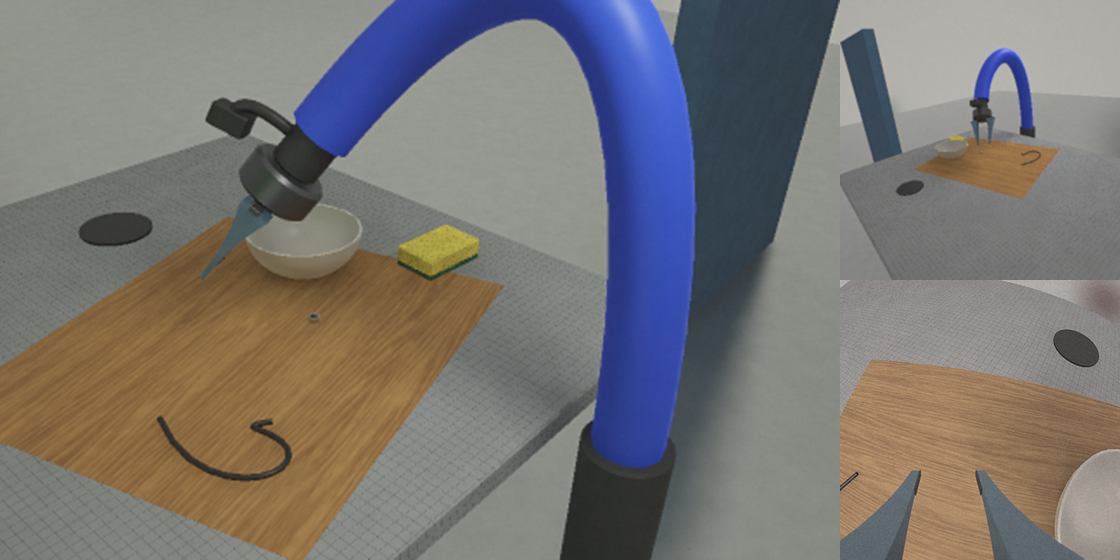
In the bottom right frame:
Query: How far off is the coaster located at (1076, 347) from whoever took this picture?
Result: ~31.3 centimeters
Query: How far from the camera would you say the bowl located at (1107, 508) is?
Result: ~20.1 centimeters
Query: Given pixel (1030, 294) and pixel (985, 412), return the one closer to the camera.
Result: pixel (985, 412)
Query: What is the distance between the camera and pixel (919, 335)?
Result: ~34.1 centimeters
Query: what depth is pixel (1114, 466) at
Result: ~20.1 centimeters
